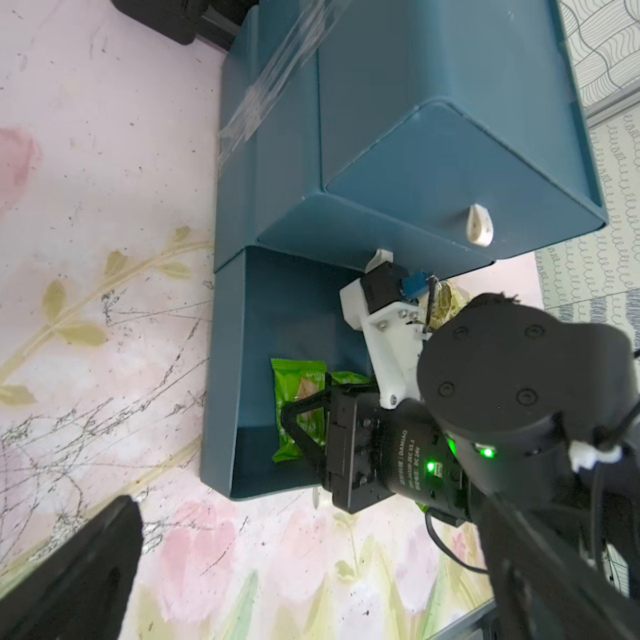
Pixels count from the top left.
Relative to the end effector, the green cookie packet at (299, 376) falls on the left.
